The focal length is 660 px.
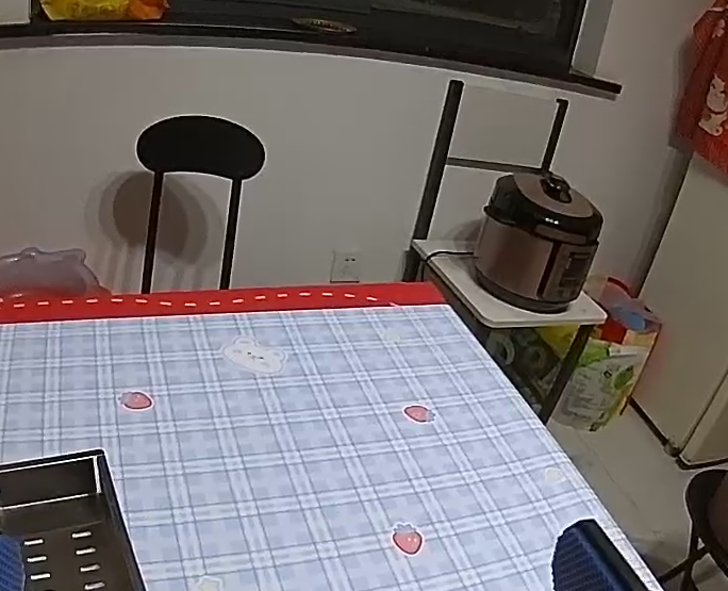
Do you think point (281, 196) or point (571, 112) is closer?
point (281, 196)

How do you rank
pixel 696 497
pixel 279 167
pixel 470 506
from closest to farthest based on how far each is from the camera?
1. pixel 470 506
2. pixel 696 497
3. pixel 279 167

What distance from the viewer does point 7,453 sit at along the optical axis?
1.574 ft

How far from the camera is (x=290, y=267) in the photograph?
1657mm

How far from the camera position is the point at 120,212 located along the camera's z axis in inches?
54.81

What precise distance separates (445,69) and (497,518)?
4.010 feet

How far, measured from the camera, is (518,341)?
1.695 meters

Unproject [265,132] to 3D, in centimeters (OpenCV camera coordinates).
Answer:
(-21.5, -36.7, 143.0)

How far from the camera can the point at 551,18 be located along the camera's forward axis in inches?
67.14

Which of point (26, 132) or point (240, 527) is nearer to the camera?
point (240, 527)

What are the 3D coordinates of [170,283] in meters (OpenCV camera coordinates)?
(-0.460, -0.031, 1.522)

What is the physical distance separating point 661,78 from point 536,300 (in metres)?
0.881

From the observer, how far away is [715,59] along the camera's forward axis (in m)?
1.617

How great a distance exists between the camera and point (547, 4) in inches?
65.97

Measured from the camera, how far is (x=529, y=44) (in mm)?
1699

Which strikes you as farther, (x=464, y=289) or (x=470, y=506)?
(x=464, y=289)

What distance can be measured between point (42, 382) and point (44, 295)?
809 mm

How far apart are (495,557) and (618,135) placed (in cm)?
163.5

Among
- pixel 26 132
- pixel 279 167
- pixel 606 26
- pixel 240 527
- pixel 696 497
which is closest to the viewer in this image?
pixel 240 527

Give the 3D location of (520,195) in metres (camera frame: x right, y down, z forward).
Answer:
(0.352, -0.224, 1.426)

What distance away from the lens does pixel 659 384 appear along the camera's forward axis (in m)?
1.914

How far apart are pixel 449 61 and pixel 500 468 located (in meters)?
1.166

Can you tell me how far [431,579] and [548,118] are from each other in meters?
1.478
